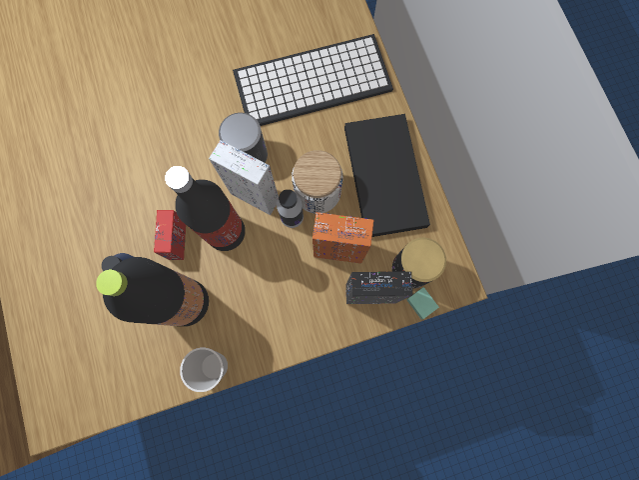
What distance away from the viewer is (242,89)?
36.12 inches

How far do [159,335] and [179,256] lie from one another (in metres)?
0.148

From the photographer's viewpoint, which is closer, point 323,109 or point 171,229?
point 171,229

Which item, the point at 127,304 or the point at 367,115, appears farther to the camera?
the point at 367,115

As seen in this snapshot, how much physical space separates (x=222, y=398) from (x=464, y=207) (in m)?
0.994

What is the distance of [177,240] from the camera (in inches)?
32.24

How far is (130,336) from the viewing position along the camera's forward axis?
830 millimetres

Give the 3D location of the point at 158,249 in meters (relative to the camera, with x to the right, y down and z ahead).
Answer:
(-0.276, 0.016, 0.784)

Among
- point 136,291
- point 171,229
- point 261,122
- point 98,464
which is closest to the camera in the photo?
point 136,291

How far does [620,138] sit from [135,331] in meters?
0.878

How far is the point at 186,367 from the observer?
0.748m

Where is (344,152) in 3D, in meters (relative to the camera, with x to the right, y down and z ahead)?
(0.050, -0.173, 0.904)

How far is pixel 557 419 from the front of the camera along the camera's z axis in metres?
1.505

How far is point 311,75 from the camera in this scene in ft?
3.020

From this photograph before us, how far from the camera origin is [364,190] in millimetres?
859

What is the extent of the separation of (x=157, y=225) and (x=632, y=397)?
160.2 centimetres

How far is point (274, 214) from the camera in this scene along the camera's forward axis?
87.8 cm
